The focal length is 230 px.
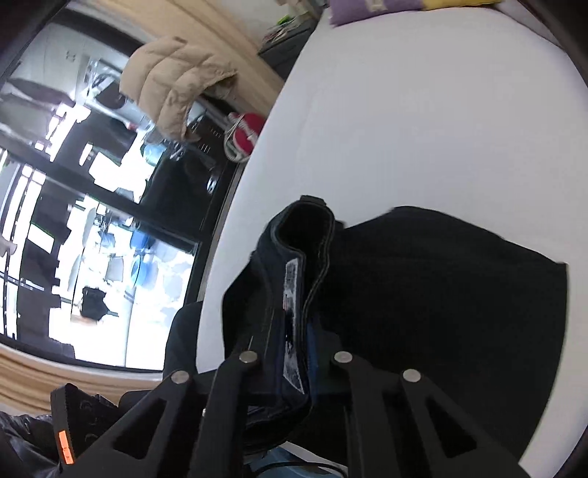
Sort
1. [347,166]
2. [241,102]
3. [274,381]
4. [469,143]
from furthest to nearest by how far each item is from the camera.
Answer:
[241,102], [347,166], [469,143], [274,381]

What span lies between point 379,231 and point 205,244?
1.331 m

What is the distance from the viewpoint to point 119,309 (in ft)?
6.448

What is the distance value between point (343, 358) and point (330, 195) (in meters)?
0.241

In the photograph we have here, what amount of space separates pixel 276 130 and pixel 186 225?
1.082 m

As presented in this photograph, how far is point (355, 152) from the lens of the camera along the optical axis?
11.23 inches

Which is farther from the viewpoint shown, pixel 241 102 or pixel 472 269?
pixel 241 102

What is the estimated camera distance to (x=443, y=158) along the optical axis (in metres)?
0.208

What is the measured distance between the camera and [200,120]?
4.229 ft

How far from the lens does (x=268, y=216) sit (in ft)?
1.136

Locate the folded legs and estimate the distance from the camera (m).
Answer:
(441, 294), 0.165 m

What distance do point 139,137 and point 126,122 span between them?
10.23 inches

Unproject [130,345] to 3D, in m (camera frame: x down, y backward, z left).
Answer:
(0.998, -1.937, 1.842)

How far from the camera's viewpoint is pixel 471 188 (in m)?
0.180

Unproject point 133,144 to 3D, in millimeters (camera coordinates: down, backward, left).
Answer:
(-1208, -1778, 1717)

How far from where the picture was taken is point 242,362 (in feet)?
0.250

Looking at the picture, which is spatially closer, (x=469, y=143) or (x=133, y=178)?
(x=469, y=143)

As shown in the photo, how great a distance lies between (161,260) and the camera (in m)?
1.962

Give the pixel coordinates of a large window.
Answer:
(74, 220)

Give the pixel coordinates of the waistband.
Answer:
(301, 257)

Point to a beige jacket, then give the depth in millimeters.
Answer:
(176, 85), 763 millimeters
